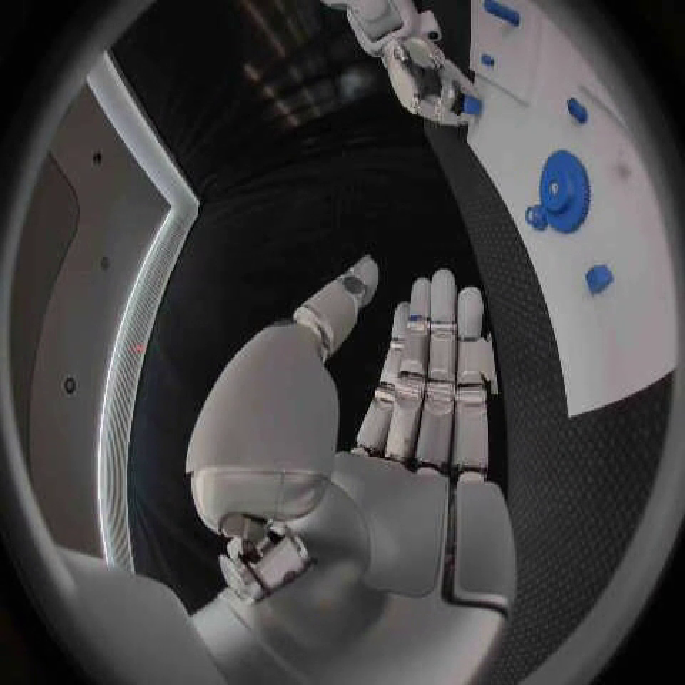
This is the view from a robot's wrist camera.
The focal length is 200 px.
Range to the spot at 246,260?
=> 838 millimetres or so.
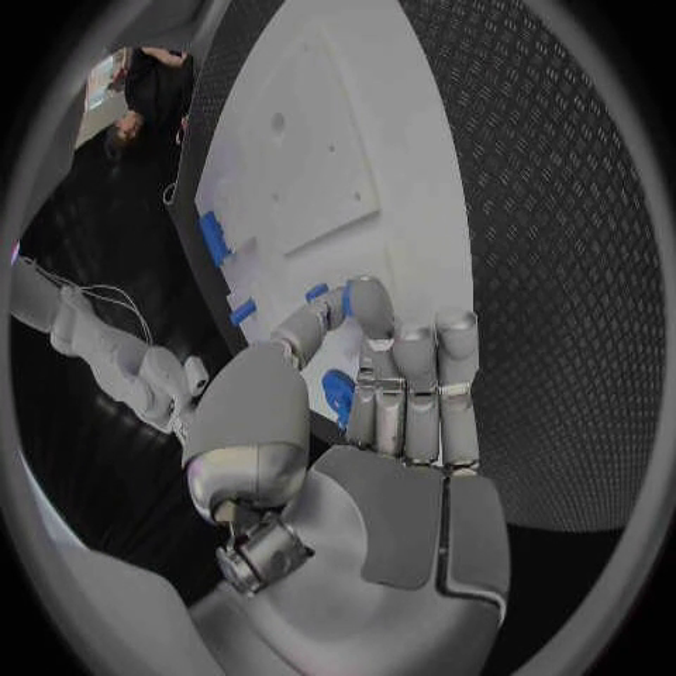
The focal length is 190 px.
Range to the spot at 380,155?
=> 91 millimetres or so.
